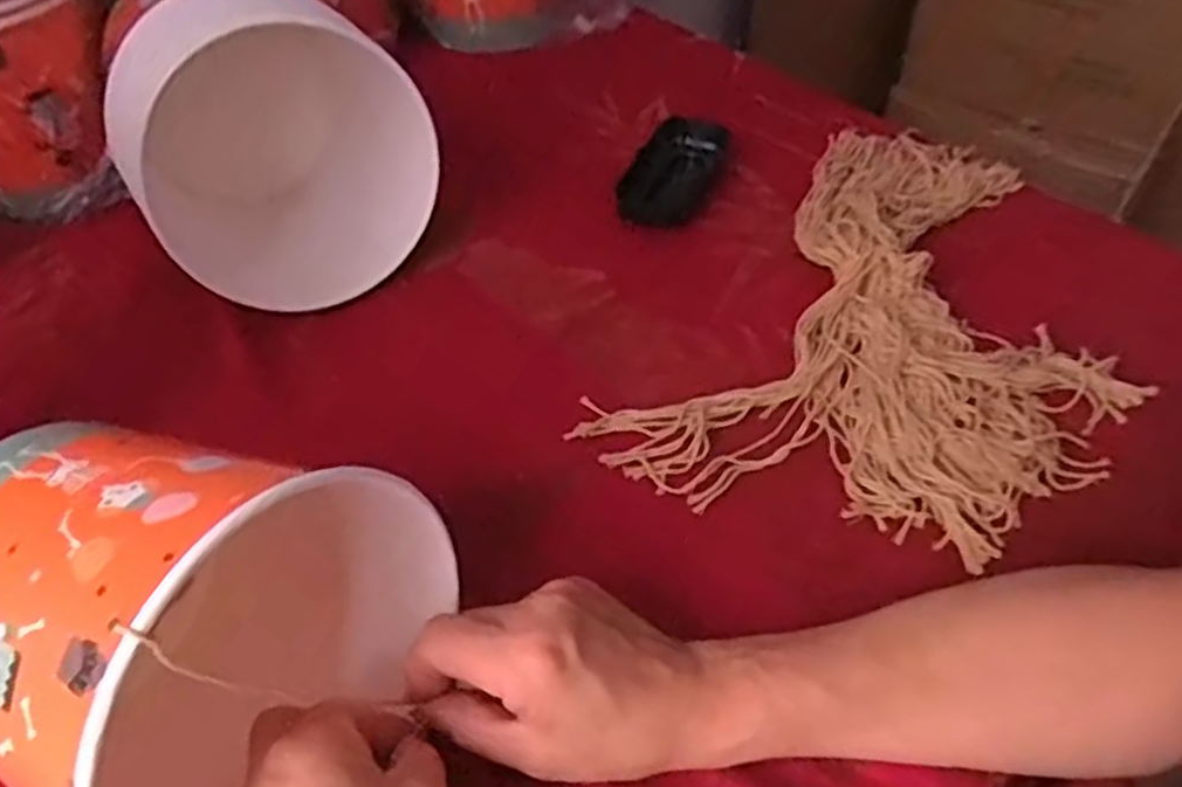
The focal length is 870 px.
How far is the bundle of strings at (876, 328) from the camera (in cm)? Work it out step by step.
Edge pixels: (1010, 168), (693, 511)
True size ≈ 27.4 cm
Size in the image = √((1010 - 693)² + (511 - 168)²) = 467 px
Distance from the camera = focal length · true size / size in the image = 870 · 27.4 / 467 = 51.0 cm
